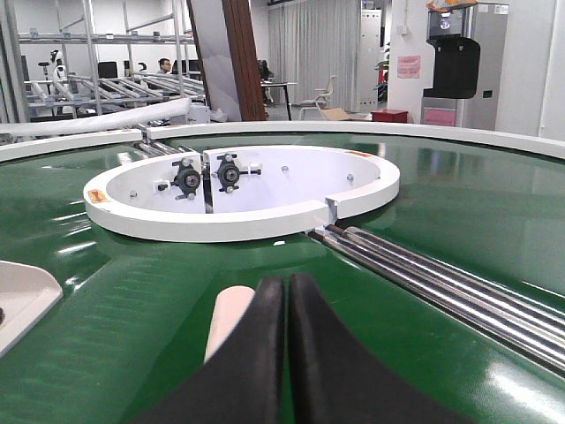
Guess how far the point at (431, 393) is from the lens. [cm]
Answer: 35.6 centimeters
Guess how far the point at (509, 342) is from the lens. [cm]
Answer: 41.4 centimeters
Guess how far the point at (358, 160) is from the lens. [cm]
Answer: 106.2 centimeters
